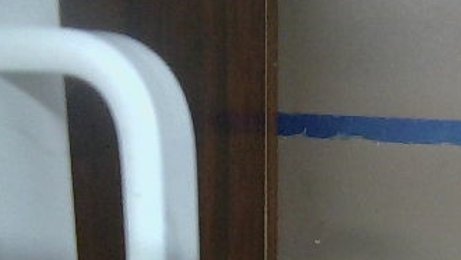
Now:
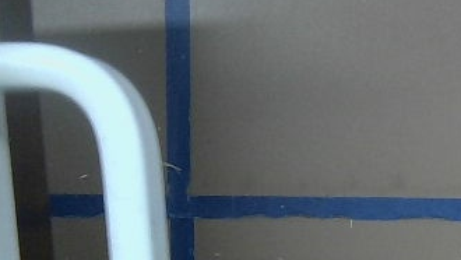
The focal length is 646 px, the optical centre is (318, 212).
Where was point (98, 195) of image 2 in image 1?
out of view
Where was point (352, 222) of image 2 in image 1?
out of view
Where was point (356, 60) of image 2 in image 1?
out of view
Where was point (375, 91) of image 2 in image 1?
out of view
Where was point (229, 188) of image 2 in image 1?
out of view
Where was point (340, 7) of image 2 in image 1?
out of view
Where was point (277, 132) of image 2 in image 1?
out of view
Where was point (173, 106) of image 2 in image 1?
out of view
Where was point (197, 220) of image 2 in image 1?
out of view
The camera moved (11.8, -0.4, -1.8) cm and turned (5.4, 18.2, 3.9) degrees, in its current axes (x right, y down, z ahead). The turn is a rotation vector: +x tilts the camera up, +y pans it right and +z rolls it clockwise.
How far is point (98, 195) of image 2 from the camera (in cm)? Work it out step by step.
In image 1: out of view, so can't triangulate
Depth ≈ 27.4 cm
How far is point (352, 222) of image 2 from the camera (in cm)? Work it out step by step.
In image 1: out of view, so can't triangulate
Depth ≈ 27.8 cm
